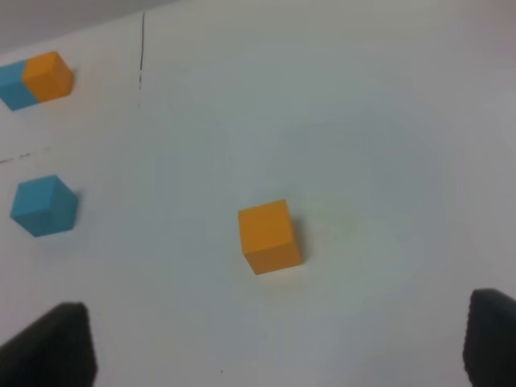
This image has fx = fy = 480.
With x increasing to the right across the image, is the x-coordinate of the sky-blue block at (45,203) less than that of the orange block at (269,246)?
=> yes
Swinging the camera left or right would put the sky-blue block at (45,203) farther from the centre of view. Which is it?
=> right
